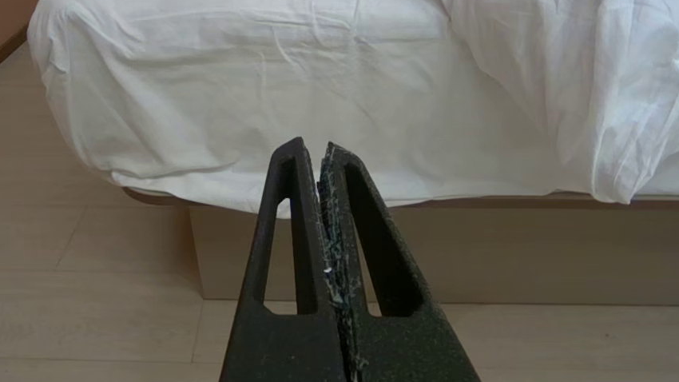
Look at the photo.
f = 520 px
Tell me the distance from the viewpoint to the spot at 410,22. In centimetres, please. As far as I can tell, the spot at 410,22 is 59.3 centimeters from the camera.
At what distance from the camera does the spot at 69,29 appear? In centimetres, please. From where the picture was taken, the spot at 69,29 is about 58.7 centimeters away.
The spot at 243,183 vs the spot at 103,231: is the first one farther from the camera? No
From where this photo was taken, how far away is the spot at 454,61? In centimetres, please. In camera coordinates, the spot at 454,61 has a depth of 61.0 centimeters.
i need the depth for the spot at 257,38
In centimetres, please. The spot at 257,38 appears at a camera distance of 59.4 centimeters.
Distance between the spot at 243,183 and the spot at 257,38 please
In centimetres, please. Going straight from the spot at 243,183 to the spot at 257,38 covers 19.2 centimeters.
How far is the spot at 235,182 from me, looking through this camera? In centimetres, please. The distance from the camera to the spot at 235,182 is 67.9 centimeters.
Checking: how far is the spot at 410,22 from the spot at 235,182? In centimetres, please. The spot at 410,22 and the spot at 235,182 sit about 29.6 centimeters from each other.
